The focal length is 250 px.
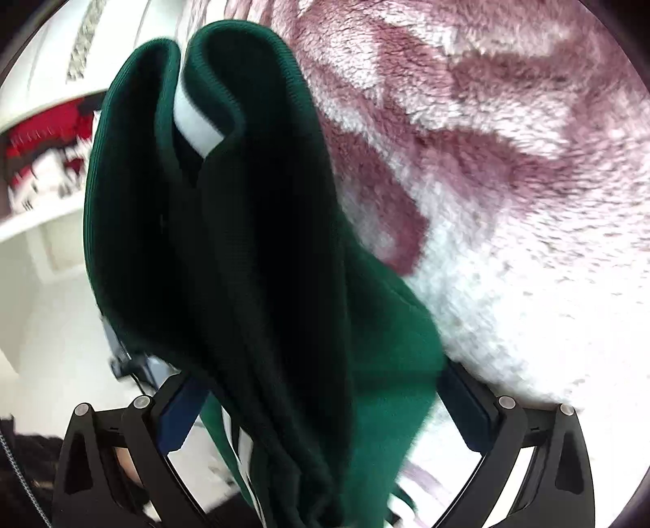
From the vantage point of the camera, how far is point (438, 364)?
3.32 inches

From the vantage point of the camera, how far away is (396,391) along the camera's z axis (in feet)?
0.288

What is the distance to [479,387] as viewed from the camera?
69mm

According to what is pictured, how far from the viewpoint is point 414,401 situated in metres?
0.088

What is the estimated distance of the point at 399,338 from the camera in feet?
0.273
